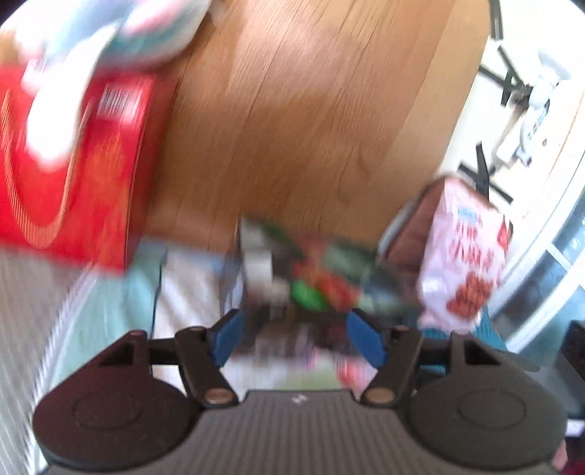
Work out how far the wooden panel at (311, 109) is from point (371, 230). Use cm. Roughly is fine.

22 cm

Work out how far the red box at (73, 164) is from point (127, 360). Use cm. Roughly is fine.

19 cm

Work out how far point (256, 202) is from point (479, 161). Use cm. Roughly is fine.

39 cm

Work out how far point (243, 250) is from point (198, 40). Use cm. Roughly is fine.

23 cm

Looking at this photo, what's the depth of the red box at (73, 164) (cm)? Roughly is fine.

16 cm

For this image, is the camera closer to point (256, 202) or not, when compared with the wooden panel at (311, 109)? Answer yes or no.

no

